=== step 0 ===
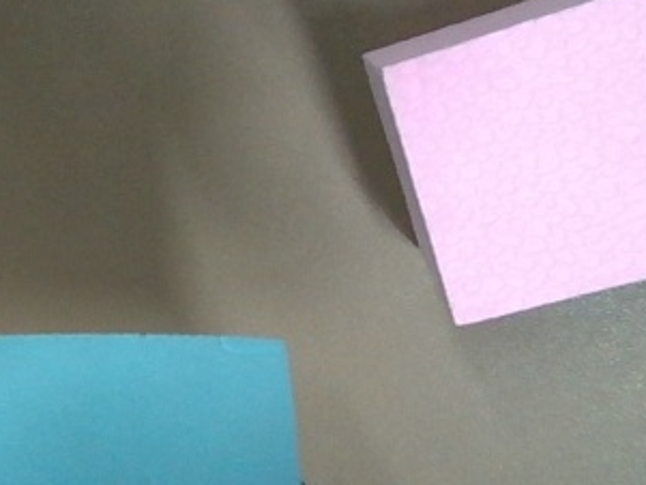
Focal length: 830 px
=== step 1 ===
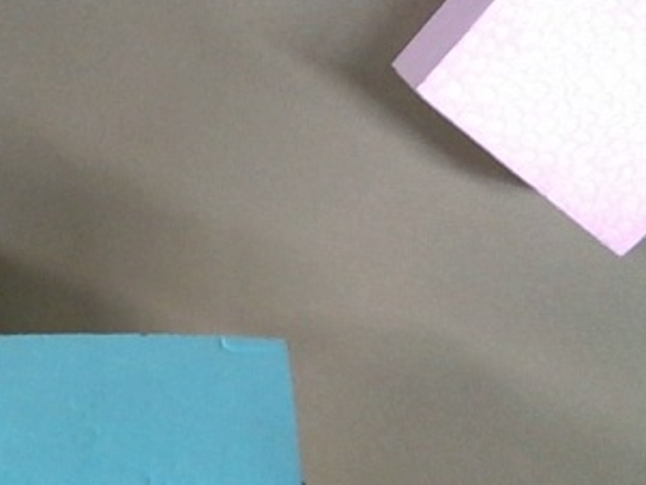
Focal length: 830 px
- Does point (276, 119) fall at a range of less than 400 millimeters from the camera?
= Yes
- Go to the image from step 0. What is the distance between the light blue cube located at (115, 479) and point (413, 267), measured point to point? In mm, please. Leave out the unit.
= 144
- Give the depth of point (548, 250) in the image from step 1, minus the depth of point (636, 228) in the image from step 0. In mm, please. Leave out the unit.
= 76
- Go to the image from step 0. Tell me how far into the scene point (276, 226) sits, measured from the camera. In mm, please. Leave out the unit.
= 249
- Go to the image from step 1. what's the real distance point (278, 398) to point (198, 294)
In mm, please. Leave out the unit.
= 123
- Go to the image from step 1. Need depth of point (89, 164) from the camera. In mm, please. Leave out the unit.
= 252
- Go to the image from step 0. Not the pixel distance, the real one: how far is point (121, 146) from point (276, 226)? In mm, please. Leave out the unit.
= 52
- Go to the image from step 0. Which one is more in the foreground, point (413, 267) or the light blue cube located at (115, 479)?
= light blue cube located at (115, 479)
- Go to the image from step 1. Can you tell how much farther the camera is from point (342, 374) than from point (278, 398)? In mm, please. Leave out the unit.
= 127
